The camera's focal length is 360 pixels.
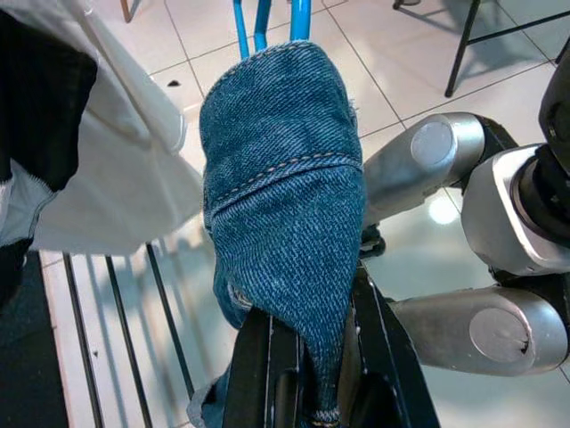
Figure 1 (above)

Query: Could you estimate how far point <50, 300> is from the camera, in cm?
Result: The depth is 96.3 cm.
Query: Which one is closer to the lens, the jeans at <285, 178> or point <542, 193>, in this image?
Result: The jeans at <285, 178> is closer to the camera.
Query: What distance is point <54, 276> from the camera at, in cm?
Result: Approximately 98.5 cm.
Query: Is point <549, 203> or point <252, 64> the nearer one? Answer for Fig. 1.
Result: That's point <252, 64>.
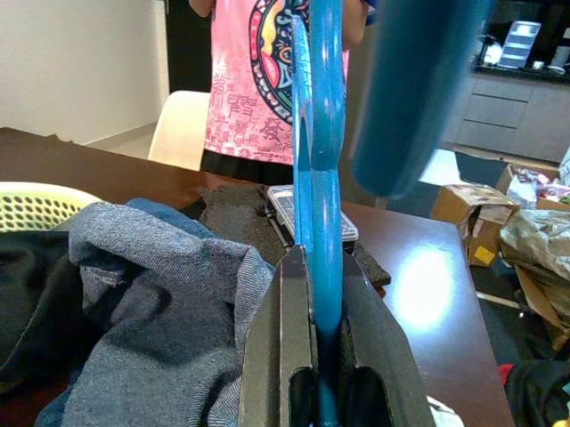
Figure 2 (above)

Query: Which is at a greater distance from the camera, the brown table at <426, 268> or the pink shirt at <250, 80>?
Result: The more distant is the pink shirt.
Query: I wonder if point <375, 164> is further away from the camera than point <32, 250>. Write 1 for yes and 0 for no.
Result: 0
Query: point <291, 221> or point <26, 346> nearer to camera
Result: Point <26, 346> is the nearer one.
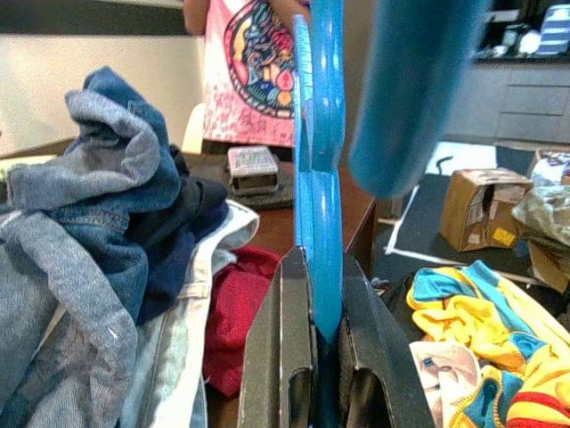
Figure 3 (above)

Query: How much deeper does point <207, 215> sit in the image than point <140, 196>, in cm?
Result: Looks like 8.4 cm.
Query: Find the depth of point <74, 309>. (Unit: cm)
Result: Depth: 23.4 cm.
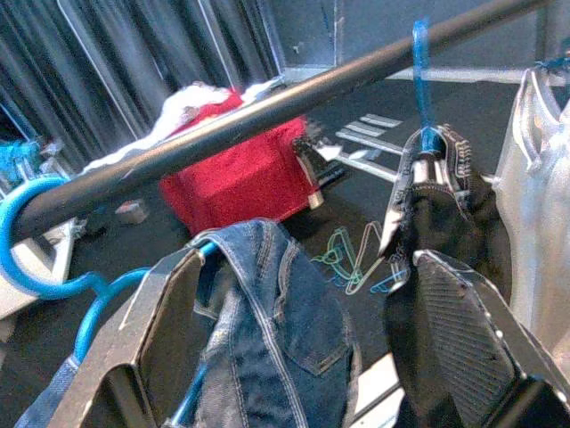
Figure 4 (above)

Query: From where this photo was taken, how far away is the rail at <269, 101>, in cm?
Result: Maybe 20.2 cm.
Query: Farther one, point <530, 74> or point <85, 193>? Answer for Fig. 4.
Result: point <530, 74>
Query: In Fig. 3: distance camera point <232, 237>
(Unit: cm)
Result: 40.2 cm.
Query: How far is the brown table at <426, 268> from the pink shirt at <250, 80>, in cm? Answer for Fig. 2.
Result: Somewhere around 50.9 cm.
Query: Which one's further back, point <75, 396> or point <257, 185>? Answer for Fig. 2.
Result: Point <257, 185>, I'd say.
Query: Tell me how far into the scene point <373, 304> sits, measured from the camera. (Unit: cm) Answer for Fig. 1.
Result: About 7.7 cm.
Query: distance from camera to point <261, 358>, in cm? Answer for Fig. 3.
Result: I'd say 6.9 cm.
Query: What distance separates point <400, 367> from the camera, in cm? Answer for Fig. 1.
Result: I'd estimate 6.6 cm.
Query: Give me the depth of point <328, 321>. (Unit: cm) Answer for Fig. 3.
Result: It's roughly 7.5 cm from the lens.
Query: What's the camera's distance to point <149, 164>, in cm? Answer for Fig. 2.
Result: Depth: 77.5 cm.
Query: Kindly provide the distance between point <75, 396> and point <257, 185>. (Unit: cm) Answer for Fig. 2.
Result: Close to 55.0 cm.
